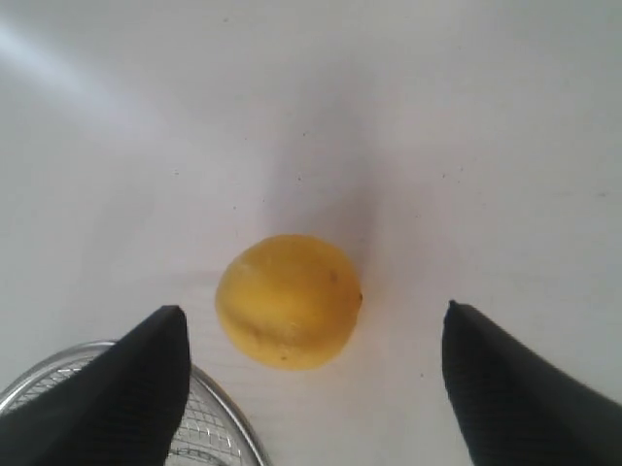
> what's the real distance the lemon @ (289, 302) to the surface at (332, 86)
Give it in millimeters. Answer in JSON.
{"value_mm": 139}
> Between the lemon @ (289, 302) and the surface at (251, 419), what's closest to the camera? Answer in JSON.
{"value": "lemon @ (289, 302)"}
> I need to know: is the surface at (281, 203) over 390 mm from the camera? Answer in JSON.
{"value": false}
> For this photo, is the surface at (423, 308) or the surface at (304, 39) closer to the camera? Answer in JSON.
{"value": "surface at (423, 308)"}
